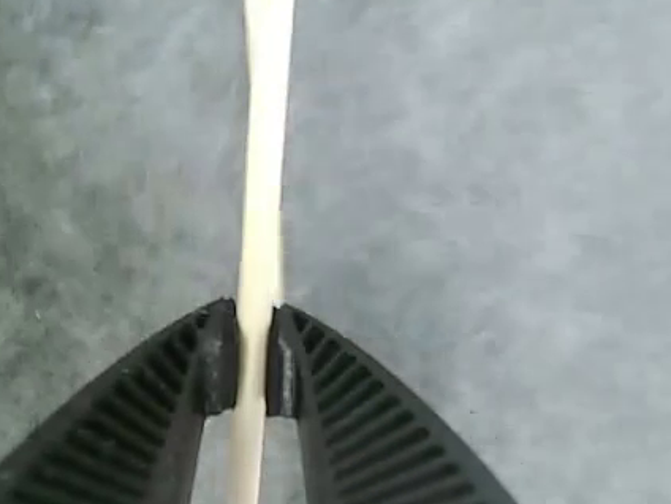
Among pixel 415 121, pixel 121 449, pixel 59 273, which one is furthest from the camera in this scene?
pixel 415 121

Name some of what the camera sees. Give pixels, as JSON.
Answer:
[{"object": "wooden chopstick", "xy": [257, 211]}]

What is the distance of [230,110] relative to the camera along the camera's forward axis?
9.45 inches

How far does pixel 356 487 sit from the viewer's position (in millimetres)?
93

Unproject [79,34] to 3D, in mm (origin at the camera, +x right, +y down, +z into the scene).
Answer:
(-78, -67, 213)

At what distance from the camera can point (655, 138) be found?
0.35 meters

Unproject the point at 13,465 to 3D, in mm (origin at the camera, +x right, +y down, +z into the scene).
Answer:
(-39, 26, 88)

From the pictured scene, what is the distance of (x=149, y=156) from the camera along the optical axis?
22.6 centimetres

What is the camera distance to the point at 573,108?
32.1 cm

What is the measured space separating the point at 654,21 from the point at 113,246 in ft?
0.90

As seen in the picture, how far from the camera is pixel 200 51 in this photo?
0.23m

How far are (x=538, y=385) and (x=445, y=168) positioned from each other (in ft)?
0.34

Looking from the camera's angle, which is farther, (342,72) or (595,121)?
(595,121)

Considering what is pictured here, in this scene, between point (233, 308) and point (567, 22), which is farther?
point (567, 22)

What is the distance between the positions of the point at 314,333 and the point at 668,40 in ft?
0.99

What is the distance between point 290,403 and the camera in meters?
0.12

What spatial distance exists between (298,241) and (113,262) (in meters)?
0.07

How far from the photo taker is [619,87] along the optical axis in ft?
1.10
